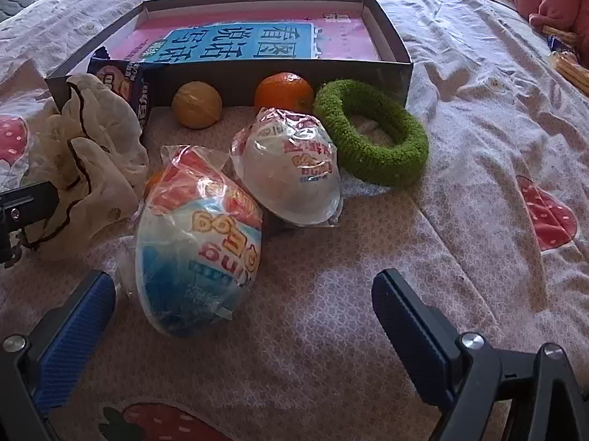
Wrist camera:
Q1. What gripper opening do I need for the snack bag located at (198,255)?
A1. 4.6 cm.

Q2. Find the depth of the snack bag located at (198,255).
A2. 10.4 cm.

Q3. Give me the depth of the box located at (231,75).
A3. 21.9 cm.

